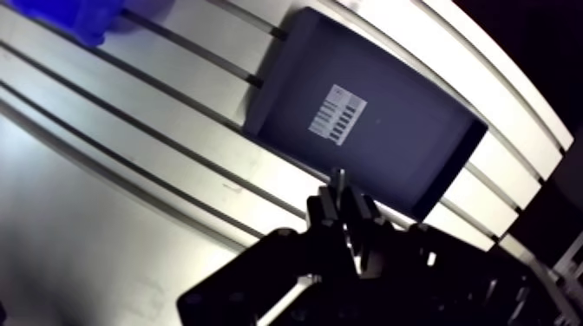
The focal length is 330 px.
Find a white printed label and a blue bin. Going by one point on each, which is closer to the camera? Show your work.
White printed label: pixel (343, 106), depth ≈ 30.3 cm
Blue bin: pixel (83, 17), depth ≈ 21.4 cm
Depths: 21.4 < 30.3
Closer: blue bin
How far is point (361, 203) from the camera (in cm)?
15.6
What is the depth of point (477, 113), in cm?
30.8
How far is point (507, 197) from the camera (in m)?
0.352
